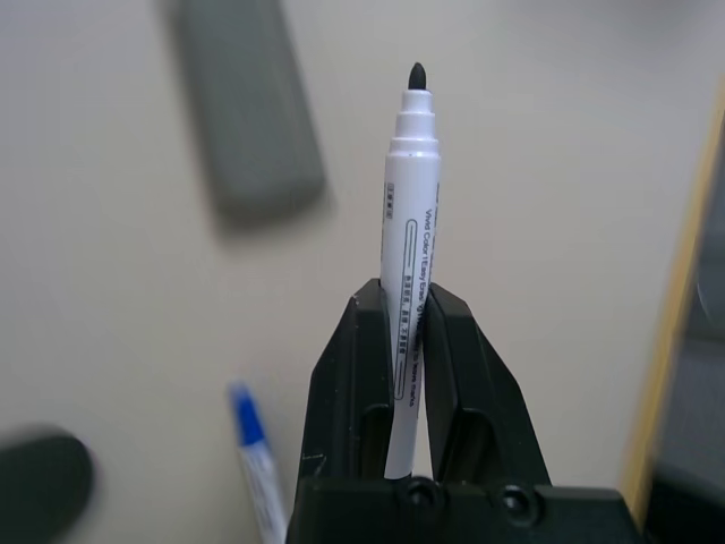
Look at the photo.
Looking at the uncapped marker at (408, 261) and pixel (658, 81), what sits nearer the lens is the uncapped marker at (408, 261).
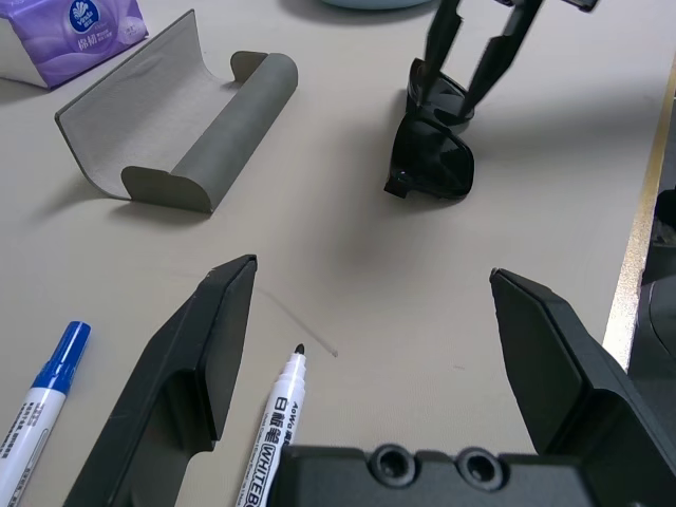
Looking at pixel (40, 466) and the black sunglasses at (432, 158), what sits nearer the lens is pixel (40, 466).
